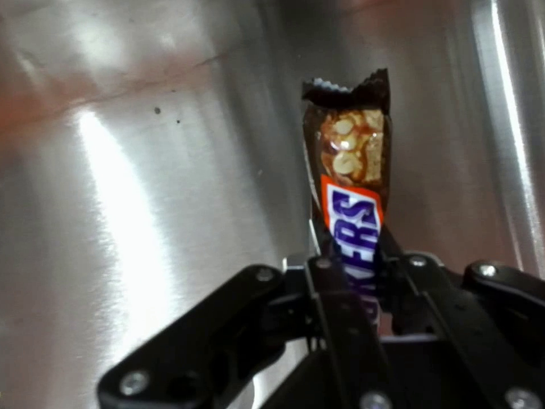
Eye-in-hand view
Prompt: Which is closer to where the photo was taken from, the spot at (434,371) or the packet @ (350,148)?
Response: The spot at (434,371).

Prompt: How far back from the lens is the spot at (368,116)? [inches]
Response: ~5.5 in.

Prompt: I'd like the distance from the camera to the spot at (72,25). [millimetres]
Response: ~178 mm.

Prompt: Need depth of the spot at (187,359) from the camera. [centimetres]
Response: ~8.8 cm.

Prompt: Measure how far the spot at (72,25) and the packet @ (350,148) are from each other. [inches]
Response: ~5.2 in.

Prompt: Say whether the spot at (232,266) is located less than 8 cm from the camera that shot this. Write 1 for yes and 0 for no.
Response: 0

